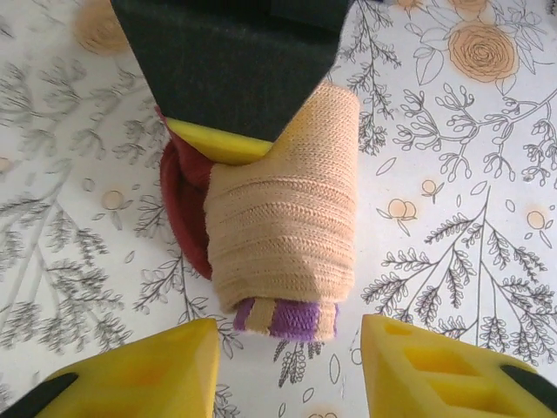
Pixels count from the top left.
Q1. Is the tan sock @ (283, 219) higher or lower than the gripper's aim point in the wrist camera, and by what distance? Tell me briefly.
A1. The tan sock @ (283, 219) is 2.2 cm up.

Q2. Along the gripper's forward direction, how far do the fingertips have left to the tan sock @ (283, 219)? Tell me briefly.
A2. Around 2.6 cm forward.

